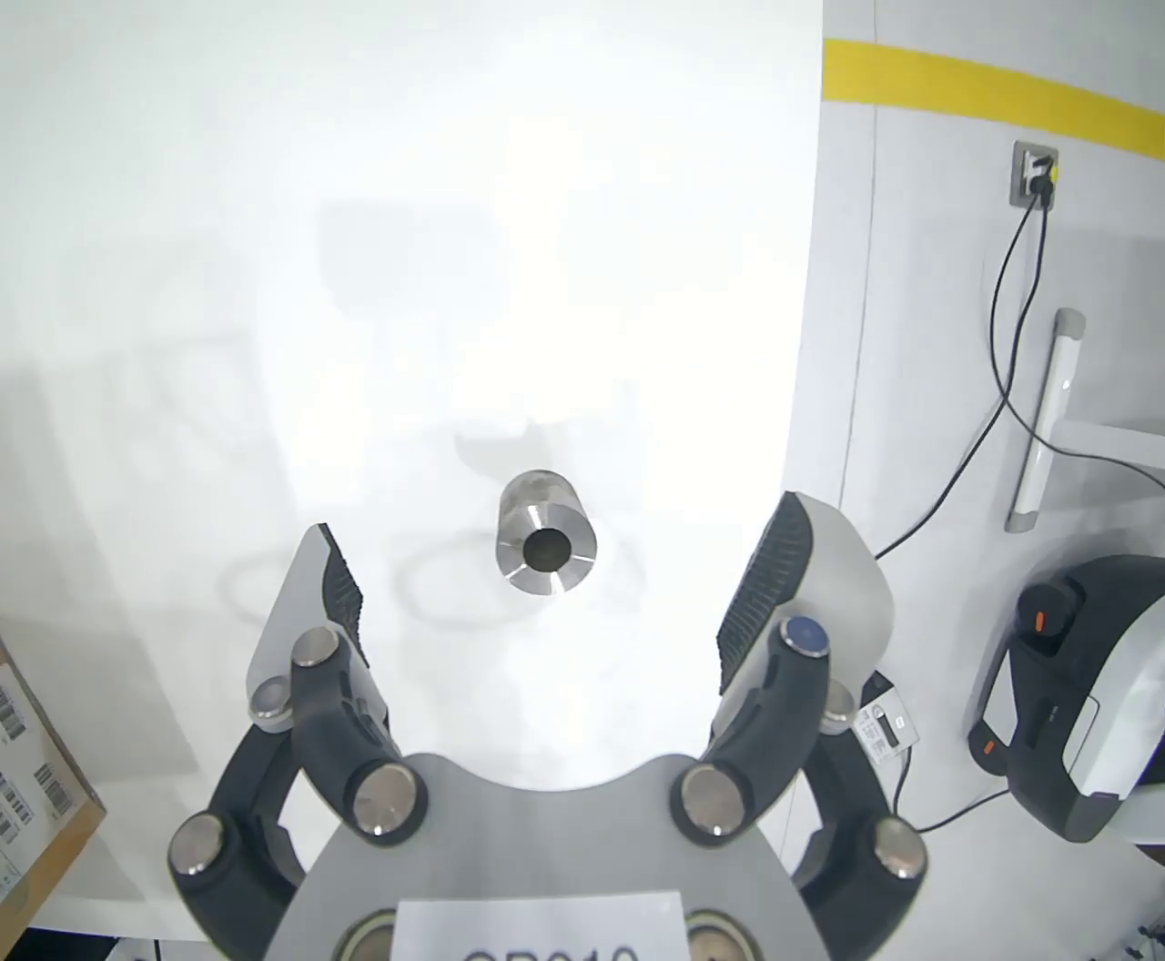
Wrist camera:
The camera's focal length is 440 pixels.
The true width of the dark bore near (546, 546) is 17 mm.
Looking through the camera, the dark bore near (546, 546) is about 161 mm away.
